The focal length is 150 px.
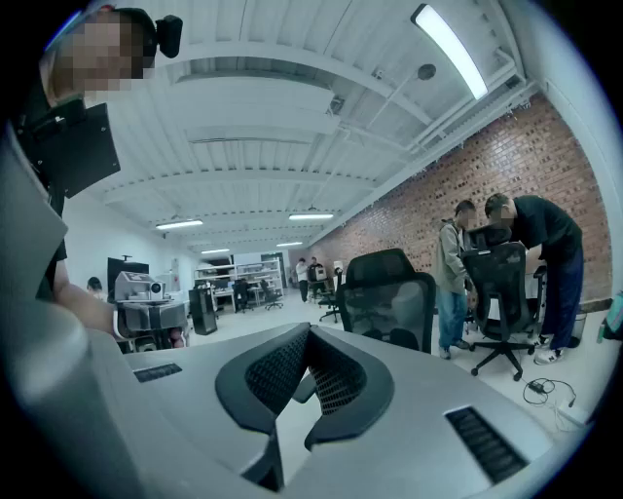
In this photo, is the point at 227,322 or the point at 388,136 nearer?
the point at 388,136

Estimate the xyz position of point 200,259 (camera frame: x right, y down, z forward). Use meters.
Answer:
(-6.405, 0.515, 7.433)

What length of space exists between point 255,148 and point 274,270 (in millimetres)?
6049

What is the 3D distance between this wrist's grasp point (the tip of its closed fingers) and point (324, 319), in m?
4.771

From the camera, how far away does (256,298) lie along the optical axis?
768.9 cm

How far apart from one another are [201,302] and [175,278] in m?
2.808

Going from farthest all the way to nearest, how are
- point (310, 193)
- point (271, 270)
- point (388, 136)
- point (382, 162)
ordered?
point (271, 270) → point (310, 193) → point (382, 162) → point (388, 136)

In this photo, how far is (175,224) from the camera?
4.185m

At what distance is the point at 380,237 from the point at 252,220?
5307mm

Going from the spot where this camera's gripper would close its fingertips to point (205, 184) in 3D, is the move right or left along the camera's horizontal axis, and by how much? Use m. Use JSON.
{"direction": "left", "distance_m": 3.054}

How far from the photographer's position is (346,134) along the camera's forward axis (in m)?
2.736

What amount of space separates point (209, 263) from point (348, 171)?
840.4 centimetres

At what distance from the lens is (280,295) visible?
302.68 inches

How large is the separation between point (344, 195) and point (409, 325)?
17.292 feet

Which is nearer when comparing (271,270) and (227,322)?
(227,322)

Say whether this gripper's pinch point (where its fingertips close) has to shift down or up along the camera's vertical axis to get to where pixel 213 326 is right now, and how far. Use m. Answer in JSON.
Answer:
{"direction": "down", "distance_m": 2.761}

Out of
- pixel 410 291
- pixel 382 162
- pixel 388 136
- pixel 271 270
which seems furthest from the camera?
pixel 271 270

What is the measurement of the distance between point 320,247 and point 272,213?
327.9 centimetres

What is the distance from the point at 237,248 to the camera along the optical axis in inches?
300.46

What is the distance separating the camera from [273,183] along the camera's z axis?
4231 mm

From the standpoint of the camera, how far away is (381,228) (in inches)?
192.91

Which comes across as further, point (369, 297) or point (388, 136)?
point (388, 136)

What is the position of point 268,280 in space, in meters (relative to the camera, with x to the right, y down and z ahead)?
(-2.279, 1.610, 7.828)

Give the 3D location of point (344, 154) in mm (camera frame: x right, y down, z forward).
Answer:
(886, -2484, 3341)

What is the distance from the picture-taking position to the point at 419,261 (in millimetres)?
3739

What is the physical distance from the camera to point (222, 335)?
4.070 metres

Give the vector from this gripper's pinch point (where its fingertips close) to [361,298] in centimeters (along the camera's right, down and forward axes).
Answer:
(41.0, 31.8, 97.0)
